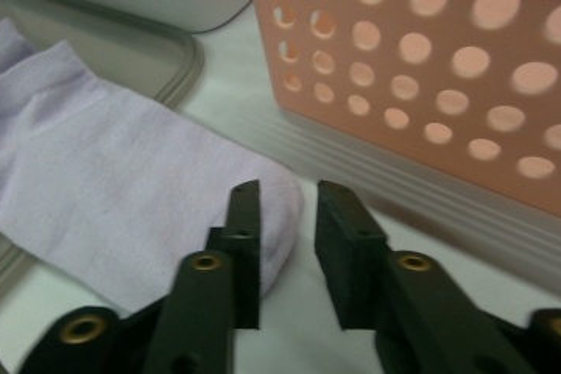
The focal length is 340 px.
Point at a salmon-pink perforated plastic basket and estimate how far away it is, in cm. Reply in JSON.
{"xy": [449, 80], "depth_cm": 9.8}
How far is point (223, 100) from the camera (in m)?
0.174
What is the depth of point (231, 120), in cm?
16.6
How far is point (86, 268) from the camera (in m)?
0.111
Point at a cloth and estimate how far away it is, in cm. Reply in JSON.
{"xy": [84, 172], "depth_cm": 13.0}
